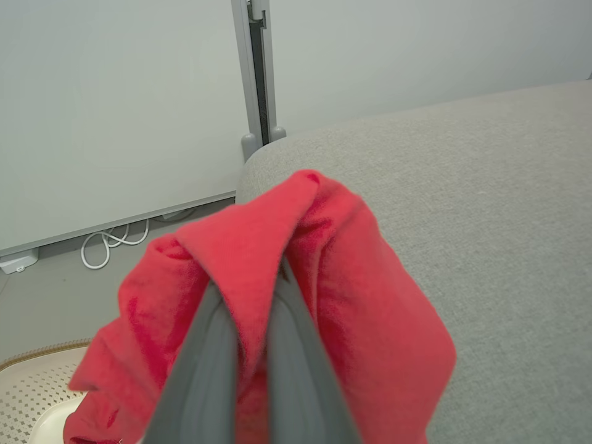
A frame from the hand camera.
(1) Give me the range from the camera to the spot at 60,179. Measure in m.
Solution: Approximately 0.648 meters.
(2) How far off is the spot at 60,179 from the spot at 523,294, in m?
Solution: Approximately 0.857 meters.
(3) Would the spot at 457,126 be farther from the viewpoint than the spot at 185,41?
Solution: No.
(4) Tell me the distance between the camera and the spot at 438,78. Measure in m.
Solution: Approximately 0.843 meters.
